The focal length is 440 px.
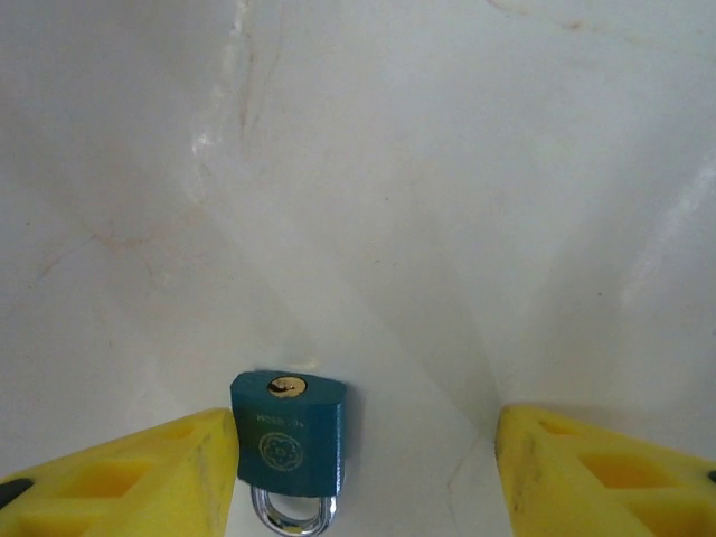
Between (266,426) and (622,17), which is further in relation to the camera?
(266,426)

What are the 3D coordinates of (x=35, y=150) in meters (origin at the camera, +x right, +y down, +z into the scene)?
(-0.071, -0.026, 0.096)

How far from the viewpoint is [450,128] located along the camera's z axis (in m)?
0.08

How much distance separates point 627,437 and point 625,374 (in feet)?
0.05

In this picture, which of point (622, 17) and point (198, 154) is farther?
point (198, 154)

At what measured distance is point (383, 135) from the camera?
8.0 cm

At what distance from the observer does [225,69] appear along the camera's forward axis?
82 mm

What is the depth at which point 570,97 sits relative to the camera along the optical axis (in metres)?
0.07

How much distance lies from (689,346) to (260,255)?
8.4 centimetres

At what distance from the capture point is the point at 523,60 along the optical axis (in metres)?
0.07

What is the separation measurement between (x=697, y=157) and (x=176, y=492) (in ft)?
0.32

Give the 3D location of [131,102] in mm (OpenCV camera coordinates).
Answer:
(-46, -33, 88)

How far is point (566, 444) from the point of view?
0.239 ft

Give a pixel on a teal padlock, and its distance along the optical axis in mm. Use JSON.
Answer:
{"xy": [291, 436], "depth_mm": 92}

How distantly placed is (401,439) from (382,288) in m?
0.04

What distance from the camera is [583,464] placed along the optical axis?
6.8 cm

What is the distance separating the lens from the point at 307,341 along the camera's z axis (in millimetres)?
96
